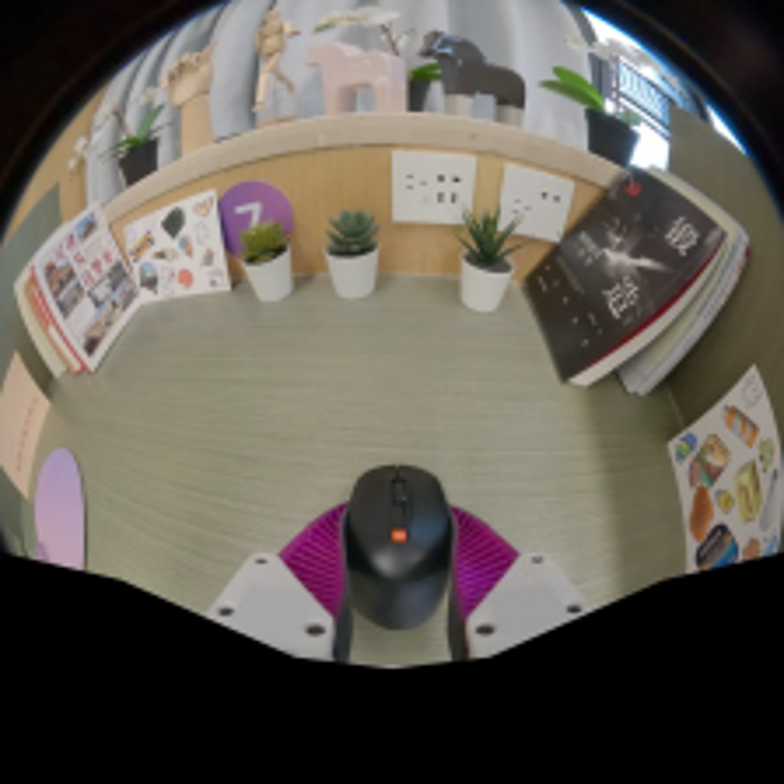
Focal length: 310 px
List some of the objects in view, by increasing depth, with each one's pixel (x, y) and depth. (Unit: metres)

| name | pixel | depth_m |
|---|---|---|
| white wall socket | [540, 201] | 0.268 |
| white wall socket | [428, 187] | 0.274 |
| purple round disc | [246, 204] | 0.293 |
| small potted succulent | [351, 250] | 0.302 |
| small potted succulent | [267, 267] | 0.304 |
| small potted succulent | [488, 271] | 0.308 |
| sticker sheet | [176, 250] | 0.321 |

